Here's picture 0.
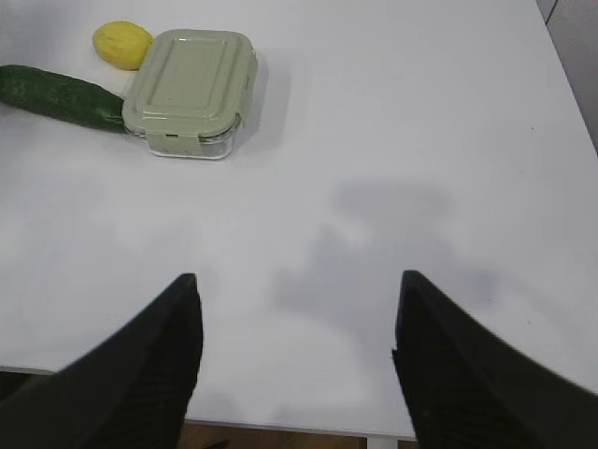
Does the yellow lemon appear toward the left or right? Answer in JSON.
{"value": "left"}
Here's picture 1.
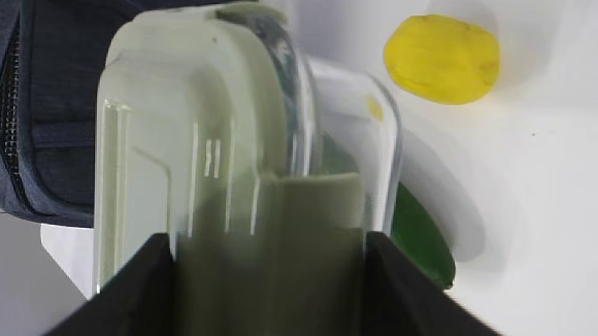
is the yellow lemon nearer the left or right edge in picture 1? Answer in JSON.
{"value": "right"}
